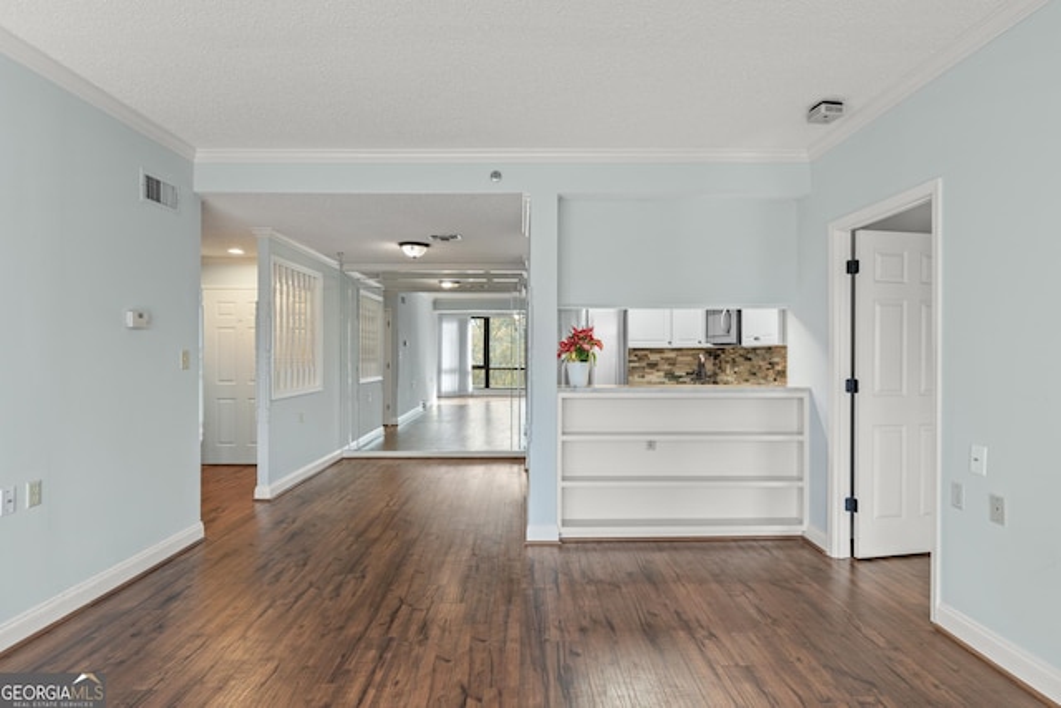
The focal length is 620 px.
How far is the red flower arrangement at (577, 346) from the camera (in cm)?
448.4
